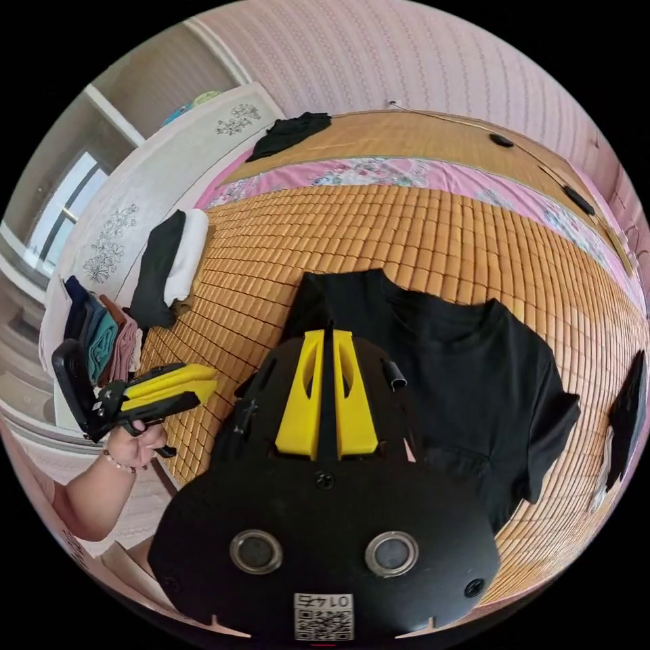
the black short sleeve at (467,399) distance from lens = 19.0 cm
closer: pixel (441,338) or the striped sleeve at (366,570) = not in frame
